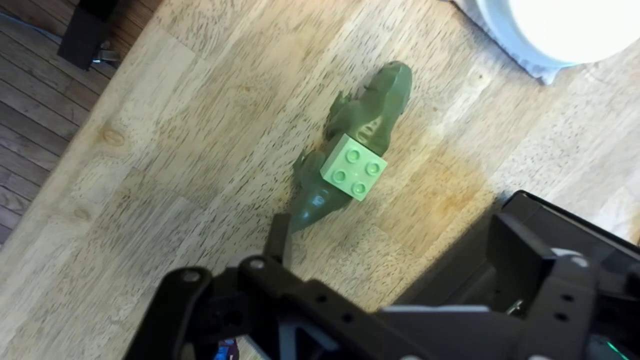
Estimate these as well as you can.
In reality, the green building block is 0.036 metres wide.
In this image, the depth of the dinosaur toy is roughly 0.250 metres.
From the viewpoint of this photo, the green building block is 0.239 metres away.
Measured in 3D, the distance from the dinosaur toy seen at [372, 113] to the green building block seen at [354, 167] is 0.041 metres.
